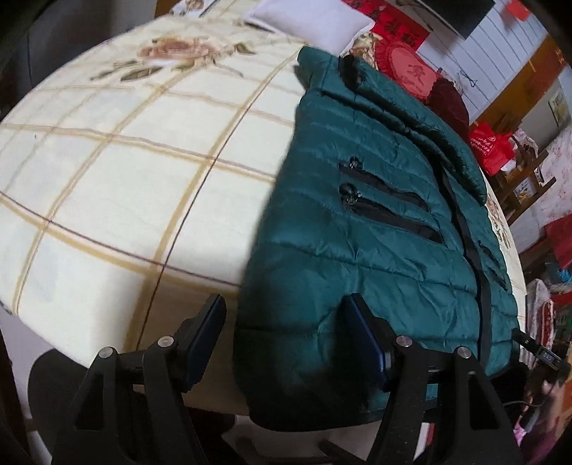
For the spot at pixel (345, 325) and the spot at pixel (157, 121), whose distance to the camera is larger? the spot at pixel (157, 121)
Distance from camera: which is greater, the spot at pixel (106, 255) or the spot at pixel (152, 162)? the spot at pixel (152, 162)
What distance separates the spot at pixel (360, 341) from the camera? around 83 mm
